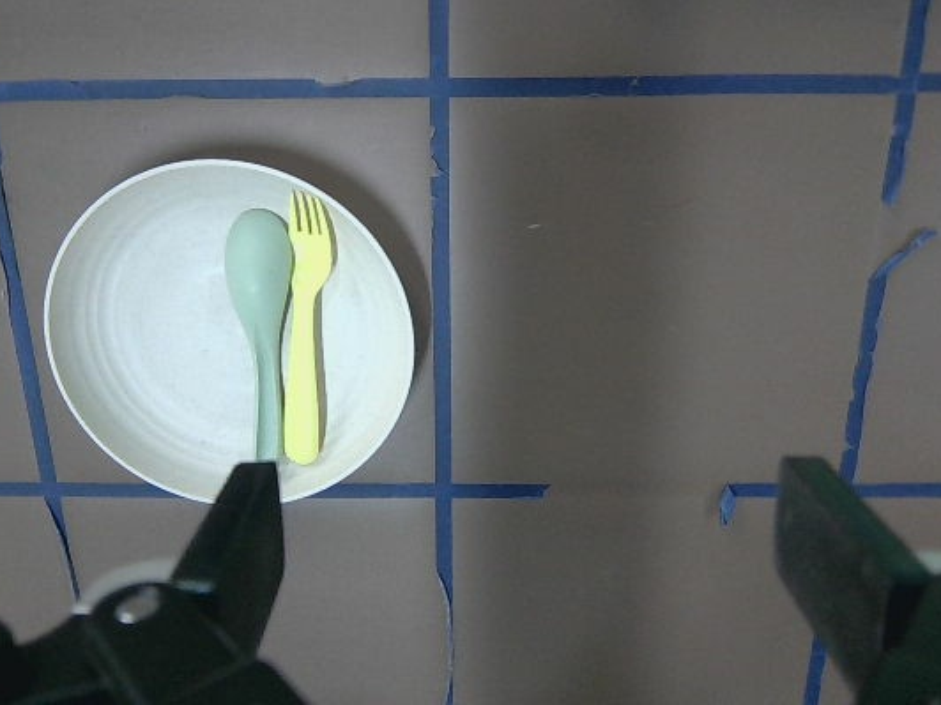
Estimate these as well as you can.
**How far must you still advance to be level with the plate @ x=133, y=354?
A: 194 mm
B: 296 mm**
B

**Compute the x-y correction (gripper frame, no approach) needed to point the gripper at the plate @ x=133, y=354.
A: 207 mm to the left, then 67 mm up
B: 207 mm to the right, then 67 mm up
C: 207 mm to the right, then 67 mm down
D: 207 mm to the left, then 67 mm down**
D

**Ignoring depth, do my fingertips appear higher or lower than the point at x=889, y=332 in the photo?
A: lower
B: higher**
A

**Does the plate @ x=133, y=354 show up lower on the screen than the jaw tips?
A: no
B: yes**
A

